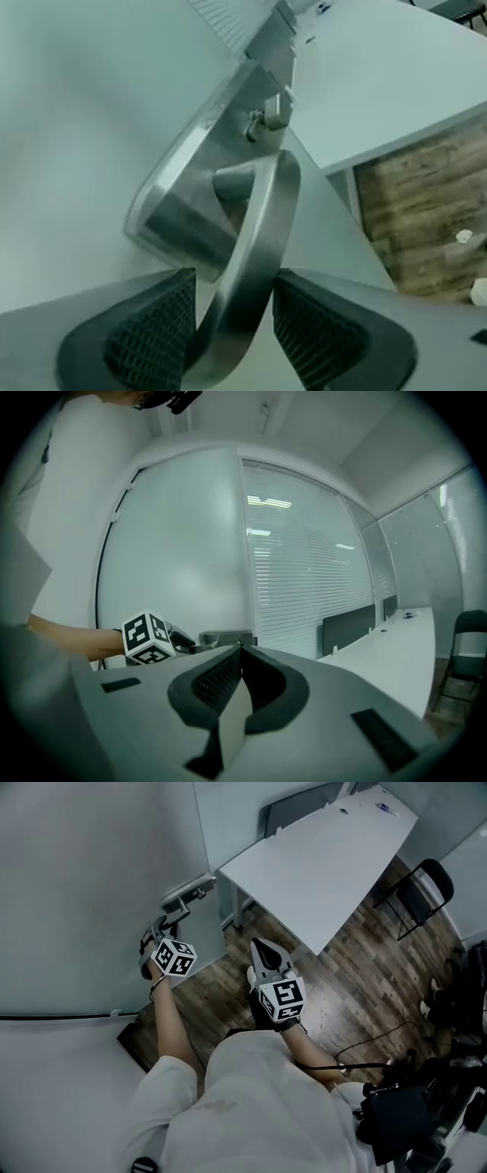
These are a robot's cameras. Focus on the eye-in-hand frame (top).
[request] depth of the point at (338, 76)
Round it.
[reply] about 67 cm
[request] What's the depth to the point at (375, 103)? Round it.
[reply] about 49 cm
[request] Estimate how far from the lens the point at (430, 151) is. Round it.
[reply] about 109 cm
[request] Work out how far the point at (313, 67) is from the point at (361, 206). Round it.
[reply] about 77 cm
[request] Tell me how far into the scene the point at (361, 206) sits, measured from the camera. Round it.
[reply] about 120 cm
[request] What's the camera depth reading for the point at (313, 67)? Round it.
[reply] about 83 cm
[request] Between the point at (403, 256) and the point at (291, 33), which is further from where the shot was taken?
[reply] the point at (291, 33)
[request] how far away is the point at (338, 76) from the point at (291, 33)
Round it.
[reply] about 93 cm
